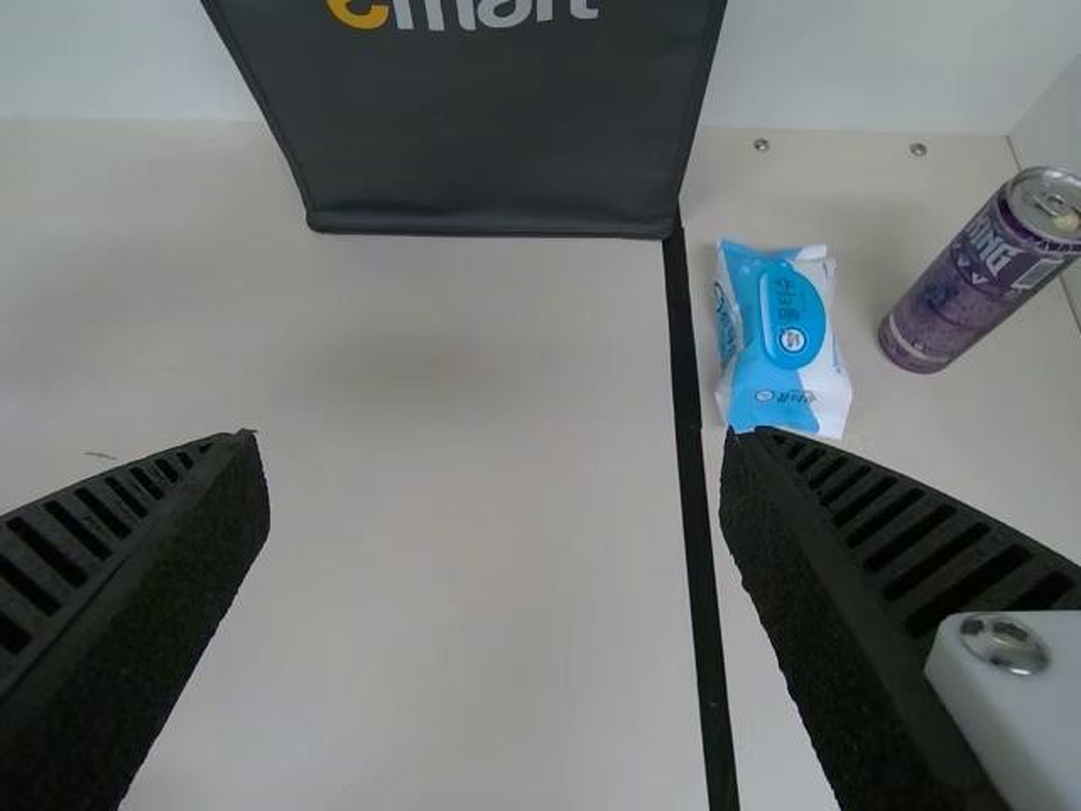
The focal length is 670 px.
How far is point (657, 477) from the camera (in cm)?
45.7
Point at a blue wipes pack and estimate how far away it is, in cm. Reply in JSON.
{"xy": [786, 379], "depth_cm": 43.7}
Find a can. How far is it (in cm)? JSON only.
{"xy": [1022, 237], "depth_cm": 36.2}
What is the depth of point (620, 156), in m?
0.475
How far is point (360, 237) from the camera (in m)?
0.537
